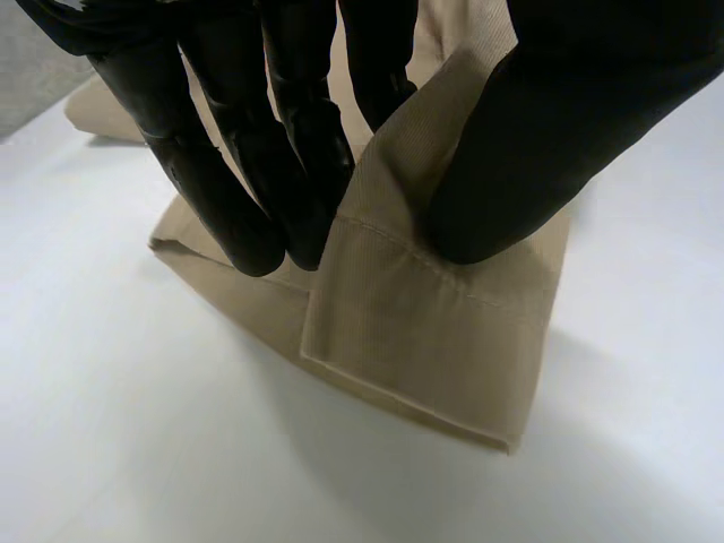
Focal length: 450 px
1. how much farther is pixel 37,301 compared to pixel 132,455
85 millimetres.
2. Could you check if pixel 69,162 is closer to the camera than 570 millimetres? (Y/N)
Y.
3. how far away is pixel 233,385 from pixel 123,298
97 millimetres.
4. please estimate depth for pixel 233,385
173 millimetres.
5. Tell me: pixel 272,404 or pixel 102,358, which is nearer the camera?
Pixel 272,404.
